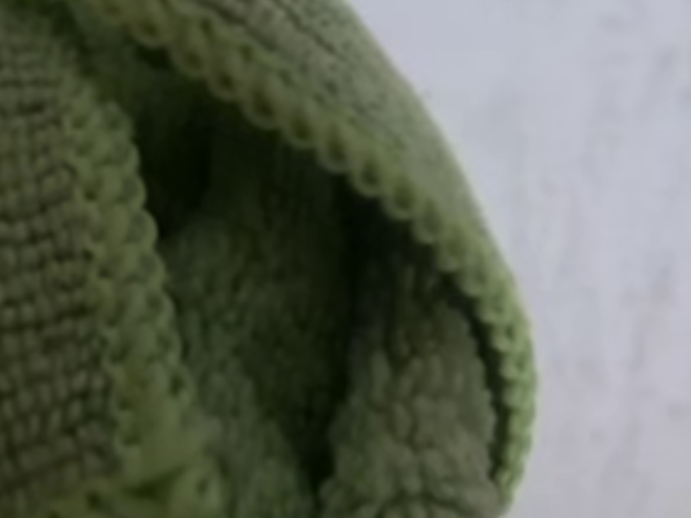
<question>So how far away from us is point (459, 40) in this picture? I need it in millimetres.</question>
<answer>Approximately 255 mm.</answer>
<question>Point (45, 73) from point (689, 487), distance? I need it in millimetres.</question>
<answer>Straight line: 397 mm.</answer>
<question>how far apart point (318, 293) and point (50, 125)
I need it in millimetres.</question>
<answer>Just about 30 mm.</answer>
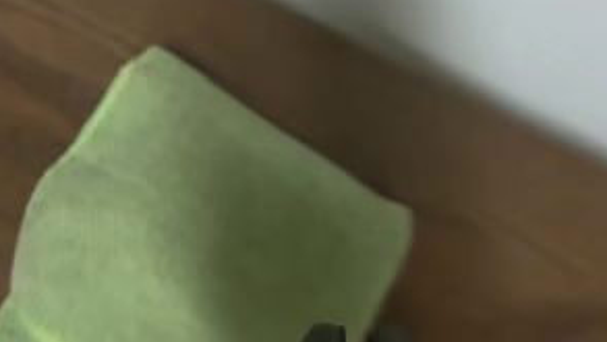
<question>So how far away from us is point (438, 301) in this picture? I need it in millimetres.</question>
<answer>Approximately 306 mm.</answer>
<question>Point (438, 301) from point (367, 185), distance? I need it in millimetres.</question>
<answer>Straight line: 61 mm.</answer>
<question>how far apart point (440, 25) and point (83, 266)
I need it in millimetres.</question>
<answer>Just about 214 mm.</answer>
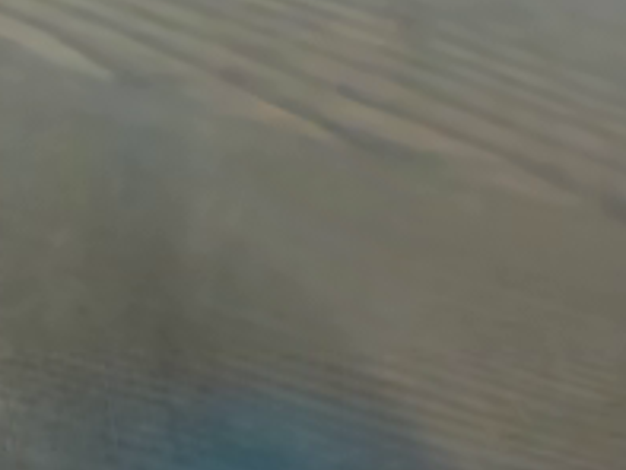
<question>So how far away from us is point (332, 392) in this picture? I need it in millimetres.</question>
<answer>Approximately 270 mm.</answer>
<question>Point (278, 93) from point (503, 389), distance? I need it in millimetres.</question>
<answer>Straight line: 114 mm.</answer>
<question>how far apart point (478, 274) and point (144, 179)
I need it in millimetres.</question>
<answer>Just about 101 mm.</answer>
